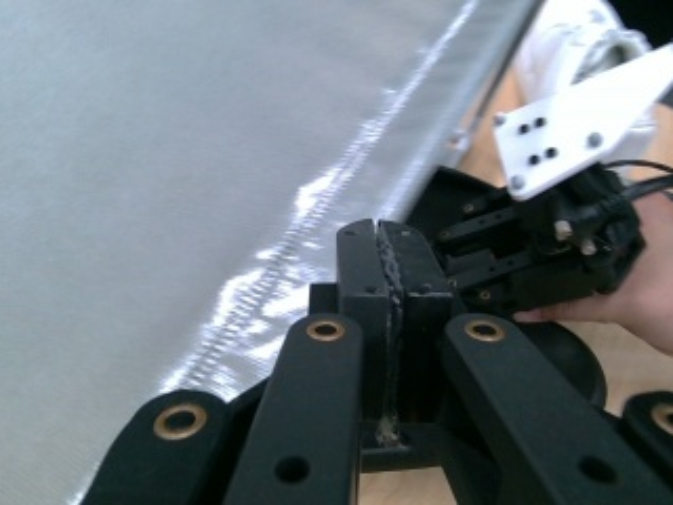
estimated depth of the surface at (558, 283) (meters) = 0.229
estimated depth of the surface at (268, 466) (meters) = 0.051
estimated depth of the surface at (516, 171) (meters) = 0.207
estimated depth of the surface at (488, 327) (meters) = 0.078
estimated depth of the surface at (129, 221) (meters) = 0.178
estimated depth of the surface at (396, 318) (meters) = 0.085
